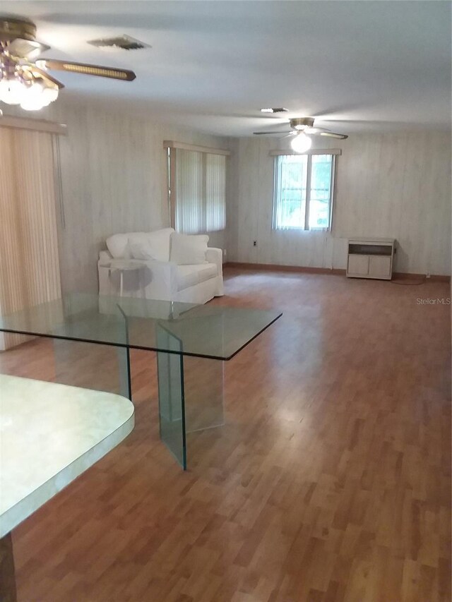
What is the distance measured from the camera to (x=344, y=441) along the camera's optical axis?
293 cm

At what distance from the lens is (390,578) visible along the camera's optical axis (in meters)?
1.92

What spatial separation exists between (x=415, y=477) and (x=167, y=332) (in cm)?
151

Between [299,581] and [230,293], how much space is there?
4965 mm

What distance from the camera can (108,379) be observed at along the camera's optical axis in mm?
3803

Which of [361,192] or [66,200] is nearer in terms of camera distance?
[66,200]

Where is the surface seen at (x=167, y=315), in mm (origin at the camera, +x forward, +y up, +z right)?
(3143, -94, -368)

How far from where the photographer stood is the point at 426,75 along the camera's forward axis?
350 centimetres

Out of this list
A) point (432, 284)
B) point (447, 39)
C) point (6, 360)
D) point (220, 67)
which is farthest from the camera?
point (432, 284)

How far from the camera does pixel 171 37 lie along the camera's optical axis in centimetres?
264

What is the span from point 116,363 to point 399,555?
2684mm

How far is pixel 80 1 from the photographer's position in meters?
2.17

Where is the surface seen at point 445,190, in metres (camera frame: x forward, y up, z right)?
(7.55, 1.68, 3.34)

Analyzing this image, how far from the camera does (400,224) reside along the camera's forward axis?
7.90 m

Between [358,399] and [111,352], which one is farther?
[111,352]

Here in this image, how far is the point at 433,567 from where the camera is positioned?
198 cm

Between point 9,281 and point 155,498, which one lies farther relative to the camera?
point 9,281

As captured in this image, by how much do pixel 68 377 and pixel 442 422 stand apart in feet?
8.78

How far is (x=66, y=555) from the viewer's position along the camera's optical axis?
2.05 meters

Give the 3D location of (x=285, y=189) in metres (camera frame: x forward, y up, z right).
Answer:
(8.47, 1.90, 1.02)

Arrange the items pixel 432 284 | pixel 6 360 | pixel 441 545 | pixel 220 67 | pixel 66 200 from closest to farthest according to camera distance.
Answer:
1. pixel 441 545
2. pixel 220 67
3. pixel 6 360
4. pixel 66 200
5. pixel 432 284

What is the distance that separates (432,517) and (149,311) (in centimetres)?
199

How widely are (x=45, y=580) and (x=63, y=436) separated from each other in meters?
1.09
